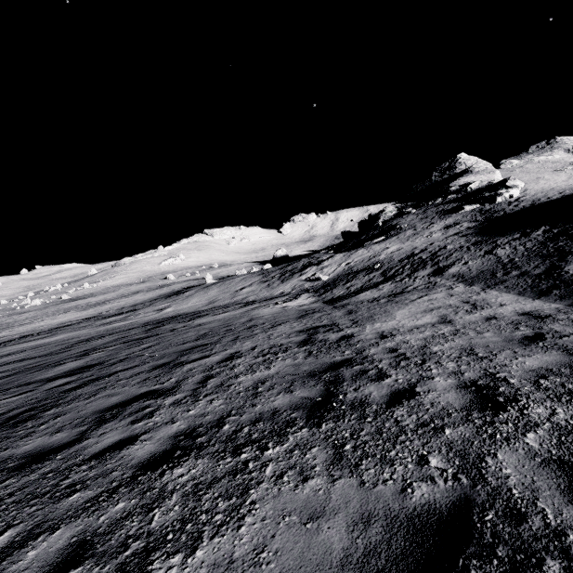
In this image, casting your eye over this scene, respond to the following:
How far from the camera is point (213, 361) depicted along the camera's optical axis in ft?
25.8

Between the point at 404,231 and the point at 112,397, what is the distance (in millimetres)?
36949

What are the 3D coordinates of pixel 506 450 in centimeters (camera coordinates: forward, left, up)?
(277, -205, -153)

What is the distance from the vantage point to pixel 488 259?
16.0m

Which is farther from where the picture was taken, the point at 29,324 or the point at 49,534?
the point at 29,324

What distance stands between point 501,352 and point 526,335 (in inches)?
56.3

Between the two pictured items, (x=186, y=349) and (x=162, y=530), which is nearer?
(x=162, y=530)

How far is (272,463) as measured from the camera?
3.21m

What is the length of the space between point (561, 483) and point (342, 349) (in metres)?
5.00

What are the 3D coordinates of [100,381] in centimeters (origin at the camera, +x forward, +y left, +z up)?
(809, 503, -257)

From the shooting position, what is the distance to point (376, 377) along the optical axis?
5109 mm

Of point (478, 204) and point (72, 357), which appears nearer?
point (72, 357)

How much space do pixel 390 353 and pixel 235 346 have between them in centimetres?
470

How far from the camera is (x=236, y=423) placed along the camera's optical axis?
169 inches

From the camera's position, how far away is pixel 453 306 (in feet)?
33.7

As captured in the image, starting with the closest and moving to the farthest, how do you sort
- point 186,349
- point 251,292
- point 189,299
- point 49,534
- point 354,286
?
1. point 49,534
2. point 186,349
3. point 354,286
4. point 251,292
5. point 189,299

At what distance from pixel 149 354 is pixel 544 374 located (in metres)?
10.7

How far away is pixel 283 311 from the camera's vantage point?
15.9 metres

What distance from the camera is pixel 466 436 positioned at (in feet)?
10.1

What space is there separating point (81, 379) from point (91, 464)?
603cm

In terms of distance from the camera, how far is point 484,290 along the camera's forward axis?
39.5 ft

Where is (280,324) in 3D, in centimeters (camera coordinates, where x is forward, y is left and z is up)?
(1173, 22, -151)

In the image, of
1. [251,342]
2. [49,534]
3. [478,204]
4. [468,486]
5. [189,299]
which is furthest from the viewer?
[478,204]
